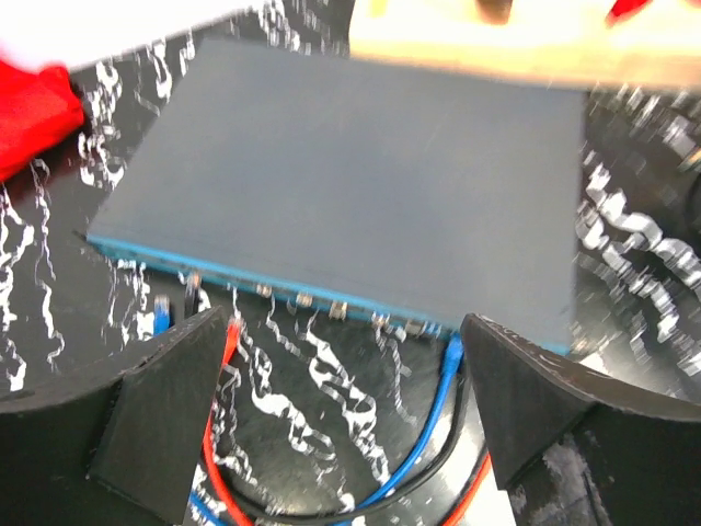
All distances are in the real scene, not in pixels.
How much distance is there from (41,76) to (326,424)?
1.769ft

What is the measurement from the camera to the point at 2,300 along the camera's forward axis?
42.5 centimetres

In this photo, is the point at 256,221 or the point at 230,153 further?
the point at 230,153

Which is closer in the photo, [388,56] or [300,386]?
[300,386]

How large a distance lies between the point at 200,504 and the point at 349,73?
0.440 metres

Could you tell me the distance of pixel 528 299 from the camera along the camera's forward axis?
0.349 meters

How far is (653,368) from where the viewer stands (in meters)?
0.361

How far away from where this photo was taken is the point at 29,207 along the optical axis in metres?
0.473

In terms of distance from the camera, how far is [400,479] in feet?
1.102

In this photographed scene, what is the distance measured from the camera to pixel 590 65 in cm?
48.1

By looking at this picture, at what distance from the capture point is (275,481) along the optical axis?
0.341 metres

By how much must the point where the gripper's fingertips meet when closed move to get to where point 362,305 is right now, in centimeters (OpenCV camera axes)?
(1.0, 1.2, 20.7)

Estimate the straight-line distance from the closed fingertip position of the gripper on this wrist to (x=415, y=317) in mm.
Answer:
207

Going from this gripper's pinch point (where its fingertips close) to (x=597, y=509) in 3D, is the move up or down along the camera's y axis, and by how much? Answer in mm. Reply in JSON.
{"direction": "down", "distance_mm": 23}

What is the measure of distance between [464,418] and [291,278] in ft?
0.611

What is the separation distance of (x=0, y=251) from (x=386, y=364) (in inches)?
16.70

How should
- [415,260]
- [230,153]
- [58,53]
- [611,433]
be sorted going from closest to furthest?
[611,433] < [415,260] < [230,153] < [58,53]

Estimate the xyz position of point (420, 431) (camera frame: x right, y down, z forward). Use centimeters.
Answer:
(5.6, 13.5, 35.1)

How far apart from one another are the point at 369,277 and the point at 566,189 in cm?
20.2

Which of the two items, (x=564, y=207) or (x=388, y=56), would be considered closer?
(x=564, y=207)

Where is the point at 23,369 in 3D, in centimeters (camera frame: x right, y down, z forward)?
(-30.6, 9.6, 39.3)

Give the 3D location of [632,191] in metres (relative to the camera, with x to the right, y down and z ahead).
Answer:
(0.290, -0.078, 0.437)

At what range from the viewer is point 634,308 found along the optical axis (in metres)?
0.385

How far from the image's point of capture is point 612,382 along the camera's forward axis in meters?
0.086

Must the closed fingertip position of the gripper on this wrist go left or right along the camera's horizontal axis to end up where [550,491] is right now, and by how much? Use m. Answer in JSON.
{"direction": "right", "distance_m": 0.042}

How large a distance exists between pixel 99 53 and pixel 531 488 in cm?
69.7

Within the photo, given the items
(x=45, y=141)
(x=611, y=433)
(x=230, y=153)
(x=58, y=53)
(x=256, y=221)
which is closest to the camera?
(x=611, y=433)
